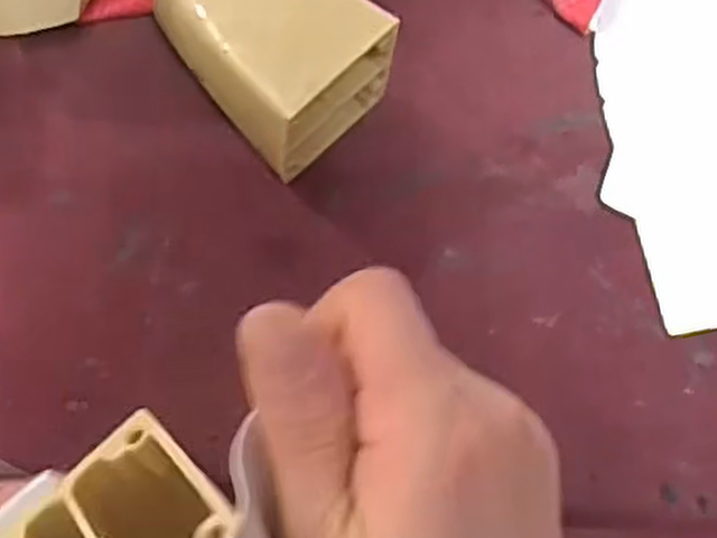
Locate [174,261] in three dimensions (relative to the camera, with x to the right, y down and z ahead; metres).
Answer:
(-0.069, -0.003, 0.325)

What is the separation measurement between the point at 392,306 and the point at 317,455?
37mm

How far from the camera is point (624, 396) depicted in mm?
335

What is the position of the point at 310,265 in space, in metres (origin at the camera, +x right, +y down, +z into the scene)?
(-0.018, -0.001, 0.334)

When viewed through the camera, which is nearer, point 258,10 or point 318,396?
point 318,396

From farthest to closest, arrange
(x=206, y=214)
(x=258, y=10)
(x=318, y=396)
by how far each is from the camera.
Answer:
(x=206, y=214), (x=258, y=10), (x=318, y=396)

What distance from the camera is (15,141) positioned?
1.077ft

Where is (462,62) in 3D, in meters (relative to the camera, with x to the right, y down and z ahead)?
(0.041, -0.082, 0.357)

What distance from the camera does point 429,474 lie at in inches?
7.37

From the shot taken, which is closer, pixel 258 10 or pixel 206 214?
pixel 258 10

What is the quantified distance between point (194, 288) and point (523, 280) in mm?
124

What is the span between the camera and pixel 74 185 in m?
0.327

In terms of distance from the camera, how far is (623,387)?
336 mm

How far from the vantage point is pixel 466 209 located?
13.59 inches

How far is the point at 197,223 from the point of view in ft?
1.084

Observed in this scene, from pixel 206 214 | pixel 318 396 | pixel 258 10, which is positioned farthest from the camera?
pixel 206 214

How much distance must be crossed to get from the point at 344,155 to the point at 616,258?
0.362 ft

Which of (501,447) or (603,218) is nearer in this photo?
(501,447)

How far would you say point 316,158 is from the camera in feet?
1.118

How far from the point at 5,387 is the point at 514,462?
19.2 cm

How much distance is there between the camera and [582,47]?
0.364 metres

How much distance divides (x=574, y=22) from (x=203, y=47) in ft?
0.498

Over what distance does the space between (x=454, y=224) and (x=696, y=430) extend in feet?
0.371
